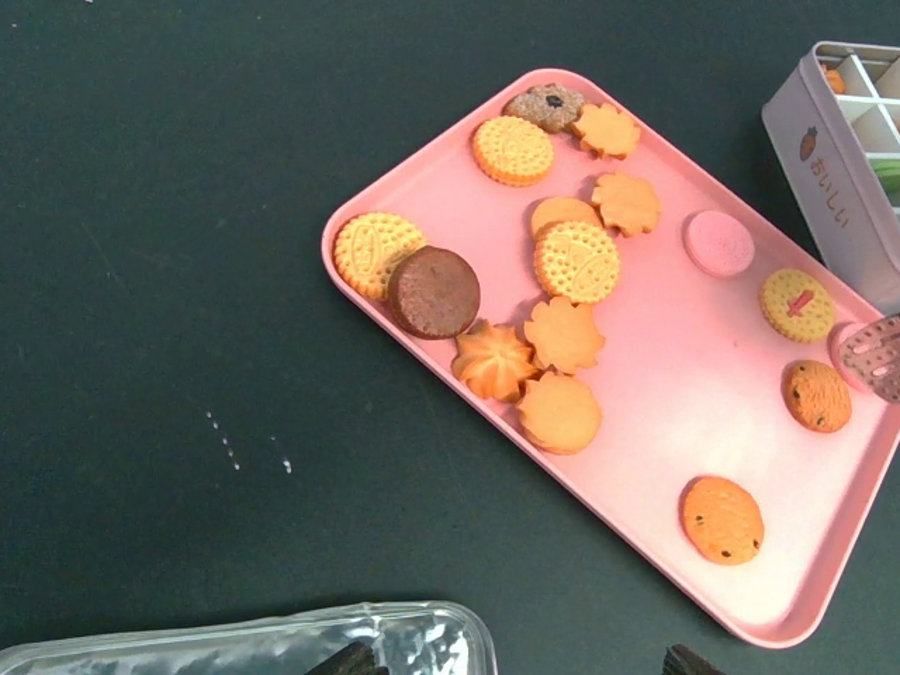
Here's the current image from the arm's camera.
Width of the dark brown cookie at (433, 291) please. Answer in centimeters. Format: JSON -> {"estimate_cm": 4.4}
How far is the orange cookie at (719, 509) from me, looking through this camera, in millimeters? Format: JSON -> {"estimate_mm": 298}
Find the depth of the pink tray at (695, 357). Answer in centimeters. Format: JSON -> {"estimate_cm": 33.8}
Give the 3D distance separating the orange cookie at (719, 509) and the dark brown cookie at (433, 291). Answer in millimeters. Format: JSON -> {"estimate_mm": 173}
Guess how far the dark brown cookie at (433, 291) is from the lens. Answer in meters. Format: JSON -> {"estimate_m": 0.287}
